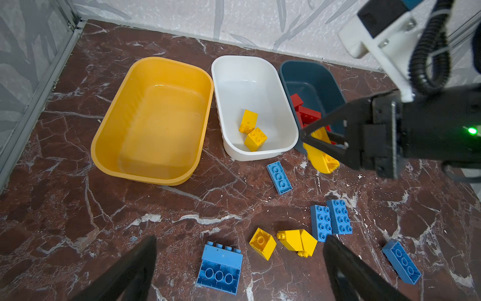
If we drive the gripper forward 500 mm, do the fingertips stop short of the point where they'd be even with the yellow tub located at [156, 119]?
no
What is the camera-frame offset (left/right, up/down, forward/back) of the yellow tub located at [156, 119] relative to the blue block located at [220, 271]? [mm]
left 149 mm; up 239 mm; forward 98 mm
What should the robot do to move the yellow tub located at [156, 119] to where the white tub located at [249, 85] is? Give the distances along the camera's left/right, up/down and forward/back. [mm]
right 208 mm; up 104 mm; forward 101 mm
